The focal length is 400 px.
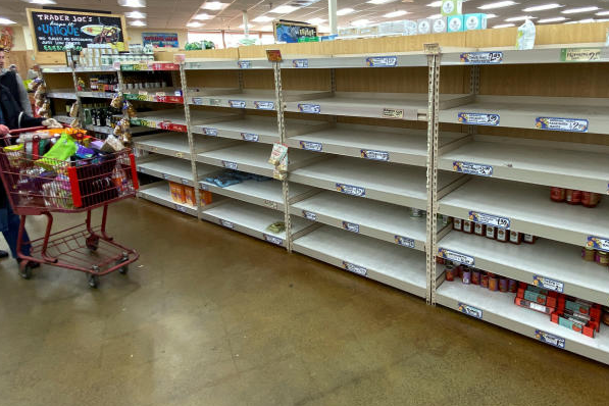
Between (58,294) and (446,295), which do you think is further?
(58,294)

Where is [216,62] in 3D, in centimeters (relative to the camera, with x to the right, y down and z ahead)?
(-74, -124, 356)

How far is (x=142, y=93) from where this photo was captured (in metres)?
4.59

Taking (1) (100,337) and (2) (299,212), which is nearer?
(1) (100,337)

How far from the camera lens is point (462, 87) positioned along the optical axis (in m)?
2.60

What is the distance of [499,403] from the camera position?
183 cm

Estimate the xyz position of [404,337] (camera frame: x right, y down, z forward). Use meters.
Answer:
(0.61, 0.79, 2.36)

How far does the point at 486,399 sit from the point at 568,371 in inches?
19.9

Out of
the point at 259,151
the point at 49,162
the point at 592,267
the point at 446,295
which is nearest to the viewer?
the point at 592,267

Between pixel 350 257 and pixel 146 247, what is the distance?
6.52 feet

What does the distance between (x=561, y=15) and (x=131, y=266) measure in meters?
16.4

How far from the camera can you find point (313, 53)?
2914mm

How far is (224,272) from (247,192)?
0.81m

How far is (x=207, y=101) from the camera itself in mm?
3862

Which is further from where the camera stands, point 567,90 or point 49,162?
point 49,162

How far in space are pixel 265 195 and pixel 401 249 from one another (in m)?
1.32

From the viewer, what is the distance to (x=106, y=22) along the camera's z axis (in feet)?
21.3

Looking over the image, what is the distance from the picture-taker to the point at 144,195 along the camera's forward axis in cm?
526

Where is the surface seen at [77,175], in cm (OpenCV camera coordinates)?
(-150, -20, 294)

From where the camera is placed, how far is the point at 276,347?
2.42 m

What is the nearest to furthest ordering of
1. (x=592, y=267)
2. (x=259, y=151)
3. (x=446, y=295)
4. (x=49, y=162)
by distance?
(x=592, y=267)
(x=446, y=295)
(x=49, y=162)
(x=259, y=151)

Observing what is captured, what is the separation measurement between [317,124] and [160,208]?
246cm

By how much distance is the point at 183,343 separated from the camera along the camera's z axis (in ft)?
8.42
